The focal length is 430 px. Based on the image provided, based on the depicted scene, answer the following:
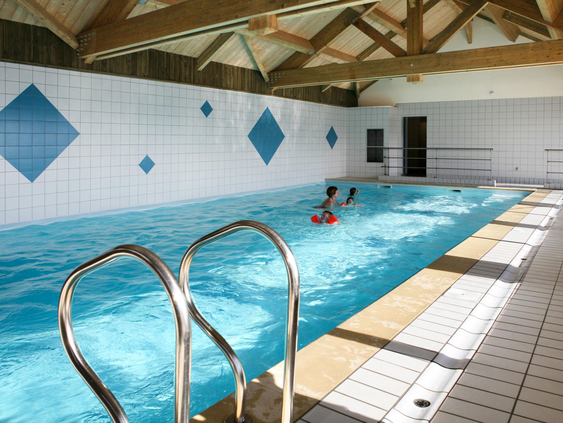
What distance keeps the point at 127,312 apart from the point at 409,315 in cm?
225

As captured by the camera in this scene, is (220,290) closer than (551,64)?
Yes

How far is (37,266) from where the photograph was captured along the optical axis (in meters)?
4.54

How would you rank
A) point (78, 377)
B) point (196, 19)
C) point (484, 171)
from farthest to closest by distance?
point (484, 171), point (196, 19), point (78, 377)

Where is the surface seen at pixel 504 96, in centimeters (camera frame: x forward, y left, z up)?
(1155, -595, 307)

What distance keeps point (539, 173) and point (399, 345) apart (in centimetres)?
1105

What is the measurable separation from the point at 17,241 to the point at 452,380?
5.34 meters

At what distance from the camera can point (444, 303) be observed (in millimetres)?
2875

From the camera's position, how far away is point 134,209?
7.52m

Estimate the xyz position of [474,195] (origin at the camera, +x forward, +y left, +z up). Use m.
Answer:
(10.30, -4.60, 0.39)

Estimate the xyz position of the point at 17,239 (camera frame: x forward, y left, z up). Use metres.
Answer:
(5.45, 3.32, -0.35)

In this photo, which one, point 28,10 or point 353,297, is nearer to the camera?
point 353,297

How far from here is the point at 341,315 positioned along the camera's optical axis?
141 inches

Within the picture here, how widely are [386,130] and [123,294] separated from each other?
34.9 feet

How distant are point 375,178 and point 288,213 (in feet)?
19.4

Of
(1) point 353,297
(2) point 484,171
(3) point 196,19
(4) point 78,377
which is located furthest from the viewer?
(2) point 484,171

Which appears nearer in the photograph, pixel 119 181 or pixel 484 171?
pixel 119 181

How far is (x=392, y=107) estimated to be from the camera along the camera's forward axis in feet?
43.0

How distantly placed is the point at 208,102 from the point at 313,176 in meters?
4.46

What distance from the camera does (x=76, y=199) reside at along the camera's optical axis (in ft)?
22.0

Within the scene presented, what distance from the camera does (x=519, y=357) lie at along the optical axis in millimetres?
2141

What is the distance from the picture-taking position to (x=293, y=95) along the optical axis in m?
11.2

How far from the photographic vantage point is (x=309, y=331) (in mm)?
3275
